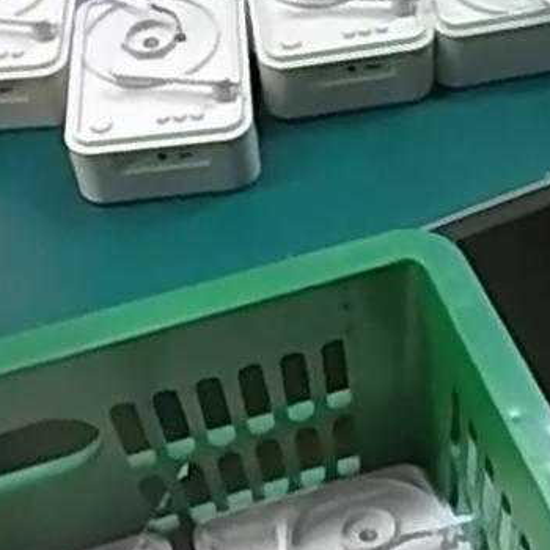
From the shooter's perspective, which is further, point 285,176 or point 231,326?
point 285,176

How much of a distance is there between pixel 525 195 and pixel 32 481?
0.288 meters

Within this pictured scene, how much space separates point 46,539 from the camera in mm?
575

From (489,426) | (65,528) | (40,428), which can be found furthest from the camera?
(65,528)

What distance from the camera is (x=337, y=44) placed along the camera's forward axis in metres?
0.620

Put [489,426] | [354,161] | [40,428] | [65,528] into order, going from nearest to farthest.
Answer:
[489,426] < [40,428] < [65,528] < [354,161]

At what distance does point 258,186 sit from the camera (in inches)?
24.51

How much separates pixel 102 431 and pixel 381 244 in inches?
5.94

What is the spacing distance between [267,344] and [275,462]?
10.4 centimetres

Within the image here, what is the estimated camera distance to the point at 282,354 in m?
0.504

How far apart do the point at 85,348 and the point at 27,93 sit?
0.216 m

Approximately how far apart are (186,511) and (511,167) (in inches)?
9.80

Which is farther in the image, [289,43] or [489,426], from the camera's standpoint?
[289,43]

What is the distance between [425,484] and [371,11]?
0.254m

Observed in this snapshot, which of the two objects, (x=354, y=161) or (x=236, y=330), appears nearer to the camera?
(x=236, y=330)

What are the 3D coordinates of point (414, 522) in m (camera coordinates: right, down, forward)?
(0.069, 0.122, 0.563)

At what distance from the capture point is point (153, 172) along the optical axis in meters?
0.597

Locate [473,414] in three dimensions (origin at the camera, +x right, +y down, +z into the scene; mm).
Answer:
(83, 58, 474)

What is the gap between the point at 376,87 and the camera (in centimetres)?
63.3

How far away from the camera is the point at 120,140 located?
593mm

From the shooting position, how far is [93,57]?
25.36 inches

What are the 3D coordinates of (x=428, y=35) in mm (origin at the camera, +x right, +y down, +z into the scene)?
(83, -130, 618)

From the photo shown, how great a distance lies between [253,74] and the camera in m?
0.622
